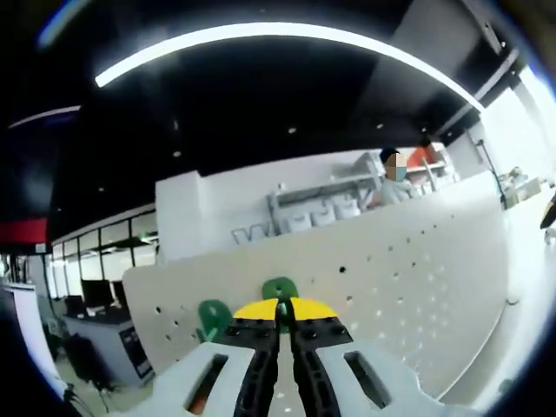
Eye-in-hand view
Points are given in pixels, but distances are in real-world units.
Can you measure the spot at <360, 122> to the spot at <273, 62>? 5.4 feet.
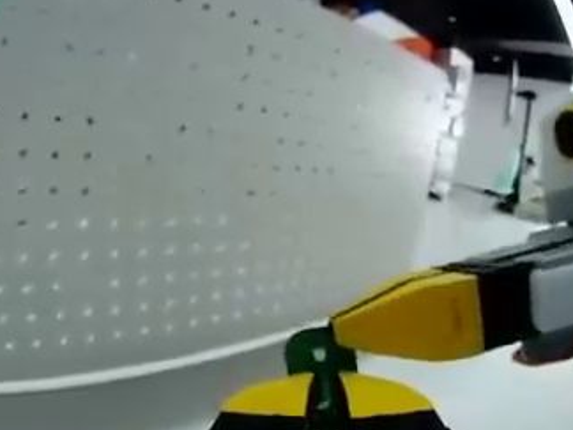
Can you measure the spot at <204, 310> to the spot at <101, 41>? 0.8 feet.
